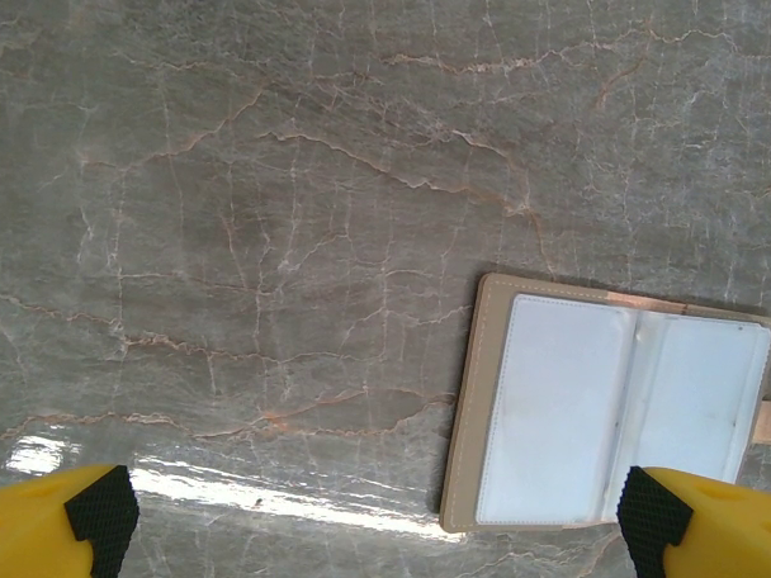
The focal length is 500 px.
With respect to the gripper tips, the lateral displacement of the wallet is 0.09 meters right.
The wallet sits 0.20 meters from the camera.
